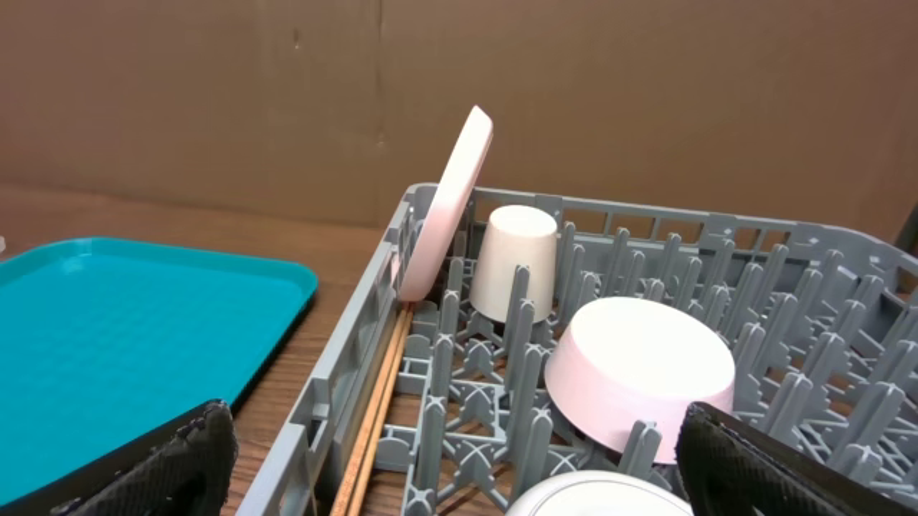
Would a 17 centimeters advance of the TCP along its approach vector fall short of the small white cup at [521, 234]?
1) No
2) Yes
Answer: 2
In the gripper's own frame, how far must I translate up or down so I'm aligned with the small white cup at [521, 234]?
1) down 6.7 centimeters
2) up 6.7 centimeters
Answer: 1
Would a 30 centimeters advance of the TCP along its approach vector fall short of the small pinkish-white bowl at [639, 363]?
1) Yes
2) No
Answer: 2
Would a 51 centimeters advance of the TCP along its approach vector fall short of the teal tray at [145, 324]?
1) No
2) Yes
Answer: 1
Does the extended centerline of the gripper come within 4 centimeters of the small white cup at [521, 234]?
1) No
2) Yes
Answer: 1
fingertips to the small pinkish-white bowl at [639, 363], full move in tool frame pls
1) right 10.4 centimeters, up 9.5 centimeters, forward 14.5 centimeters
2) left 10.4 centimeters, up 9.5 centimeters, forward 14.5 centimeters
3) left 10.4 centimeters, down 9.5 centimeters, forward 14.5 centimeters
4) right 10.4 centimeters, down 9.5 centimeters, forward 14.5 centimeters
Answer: 4
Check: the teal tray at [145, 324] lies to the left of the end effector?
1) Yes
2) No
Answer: 1
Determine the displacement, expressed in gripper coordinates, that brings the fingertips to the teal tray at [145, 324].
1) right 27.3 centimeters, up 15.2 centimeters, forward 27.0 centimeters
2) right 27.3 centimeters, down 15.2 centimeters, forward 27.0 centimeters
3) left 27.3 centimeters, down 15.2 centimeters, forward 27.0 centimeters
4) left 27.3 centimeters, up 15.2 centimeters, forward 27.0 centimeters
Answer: 3
